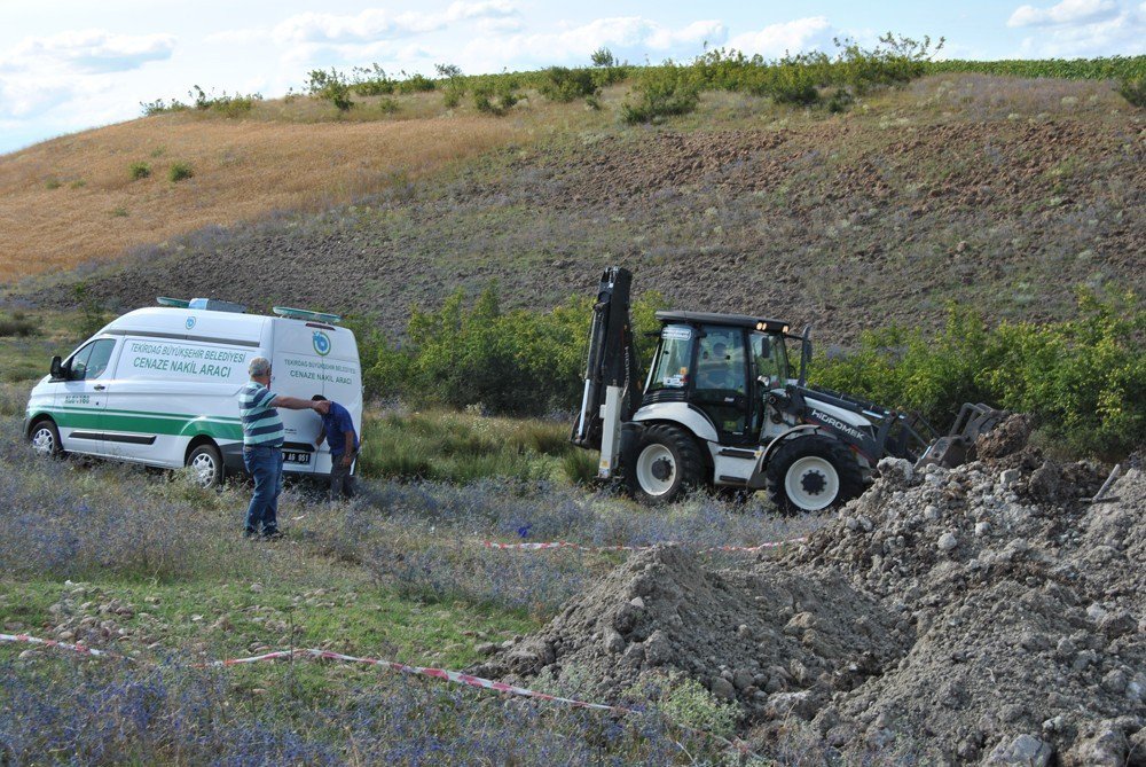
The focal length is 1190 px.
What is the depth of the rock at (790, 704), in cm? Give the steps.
Opposite edges: (765, 704), (816, 705)
Real span ≈ 24.8 cm
Apparent span = √((816 − 765)² + (705 − 704)²) = 51 px
Depth = focal length × real span ÷ apparent span = 1190 × 24.8 ÷ 51 = 578.7 cm
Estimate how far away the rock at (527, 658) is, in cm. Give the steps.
Opposite edges: (504, 657), (556, 657)
Real span ≈ 27.3 cm
Apparent span = 556 − 504 = 52 px
Depth = focal length × real span ÷ apparent span = 1190 × 27.3 ÷ 52 = 624.8 cm
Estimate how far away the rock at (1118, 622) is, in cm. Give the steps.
Opposite edges: (1098, 624), (1138, 624)
Real span ≈ 22.5 cm
Apparent span = 1138 − 1098 = 40 px
Depth = focal length × real span ÷ apparent span = 1190 × 22.5 ÷ 40 = 669.4 cm
